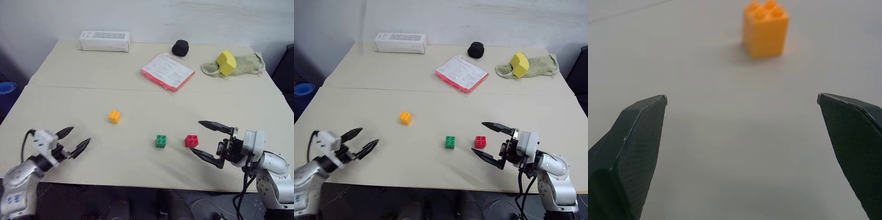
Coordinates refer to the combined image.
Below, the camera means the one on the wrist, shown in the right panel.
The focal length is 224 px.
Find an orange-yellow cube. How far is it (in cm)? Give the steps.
Position in the image: (765, 27)
Endpoints: (766, 1), (766, 57)
Span in the image = 57 - 1 = 56 px
True span ~ 4.6 cm
Distance = focal length * true span / span in the image = 224 * 4.6 / 56 = 18.4 cm
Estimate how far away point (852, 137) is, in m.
0.075
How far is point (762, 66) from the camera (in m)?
0.178
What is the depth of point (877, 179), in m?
0.064
